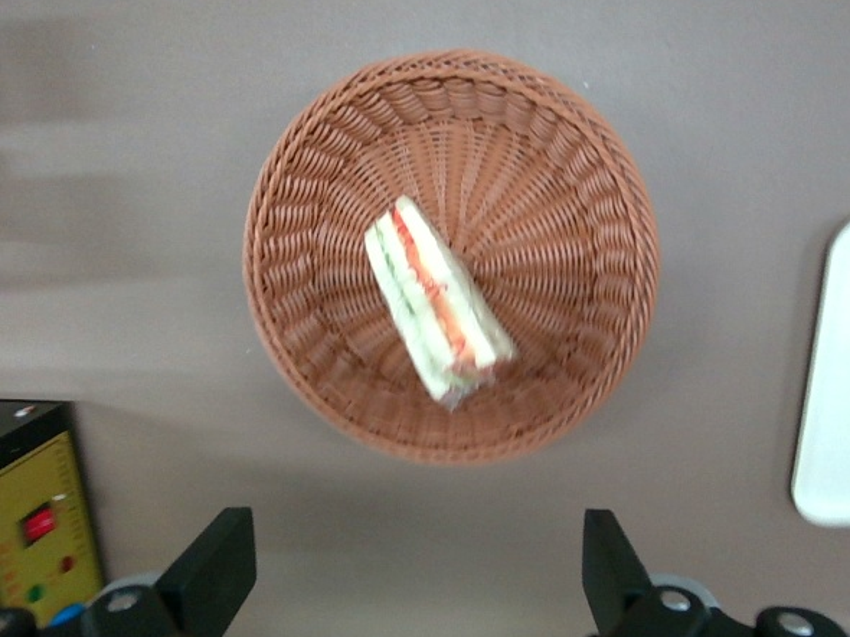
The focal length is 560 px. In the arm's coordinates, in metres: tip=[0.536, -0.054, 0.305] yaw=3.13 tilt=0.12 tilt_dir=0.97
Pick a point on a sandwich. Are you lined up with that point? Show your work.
Sandwich: at (455, 340)
Spot straight below the gripper: (463, 343)
Error right in the picture ~ -0.004 m
Error up in the picture ~ 0.000 m
Picture right, in the arm's axes = (cos(yaw), sin(yaw)) = (cos(3.13), sin(3.13)) = (-1.000, 0.012)
Picture up, in the arm's axes = (-sin(yaw), cos(yaw)) = (-0.012, -1.000)
Move = error right * picture right + error up * picture up = -0.004 * (-1.000, 0.012) + 0.000 * (-0.012, -1.000) = (0.004, 0.000) m
Goal = tip + move = (0.536, -0.054) + (0.004, 0.000) = (0.540, -0.054) m
Length of the move = sqrt(0.004**2 + 0.000**2) = 0.004 m
Lined up (within 0.02 m)? 0.004 < 0.02, so yes
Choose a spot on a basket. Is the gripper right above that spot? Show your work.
Basket: at (516, 170)
Spot straight below the gripper: (463, 343)
Error right in the picture ~ 0.035 m
Error up in the picture ~ 0.102 m
Picture right, in the arm's axes = (cos(yaw), sin(yaw)) = (cos(3.13), sin(3.13)) = (-1.000, 0.012)
Picture up, in the arm's axes = (-sin(yaw), cos(yaw)) = (-0.012, -1.000)
Move = error right * picture right + error up * picture up = 0.035 * (-1.000, 0.012) + 0.102 * (-0.012, -1.000) = (-0.036, -0.102) m
Goal = tip + move = (0.536, -0.054) + (-0.036, -0.102) = (0.500, -0.156) m
Length of the move = sqrt((-0.036)**2 + (-0.102)**2) = 0.108 m
Lined up (within 0.02 m)? 0.108 >= 0.02, so no
